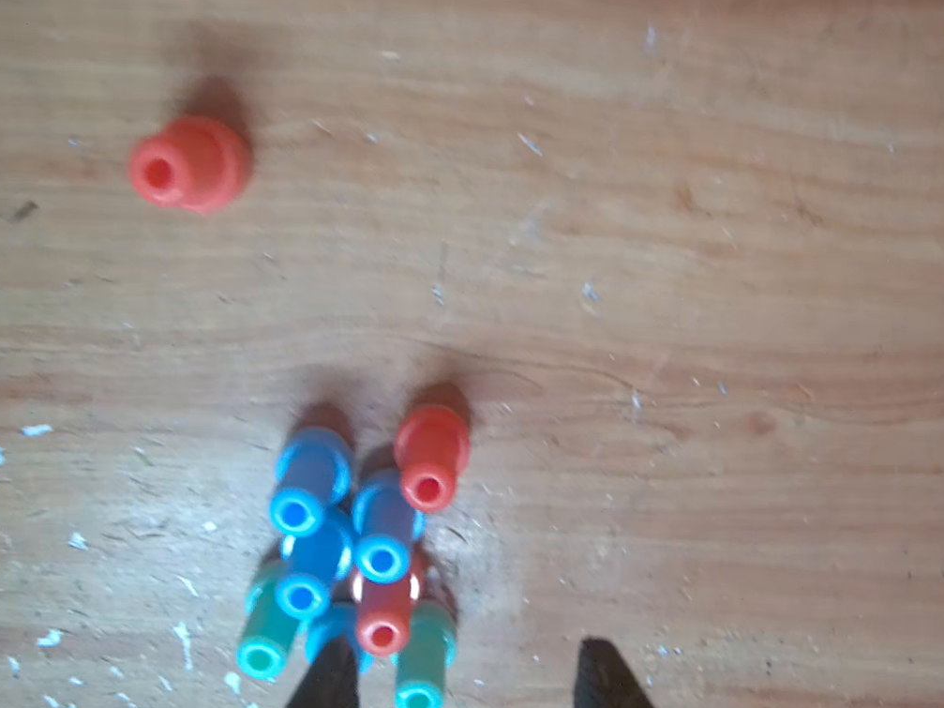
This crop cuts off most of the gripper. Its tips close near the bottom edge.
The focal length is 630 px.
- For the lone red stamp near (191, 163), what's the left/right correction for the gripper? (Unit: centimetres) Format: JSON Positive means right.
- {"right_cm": -7.6}
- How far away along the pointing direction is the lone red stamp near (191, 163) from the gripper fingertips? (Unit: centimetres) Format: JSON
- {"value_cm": 10.5}
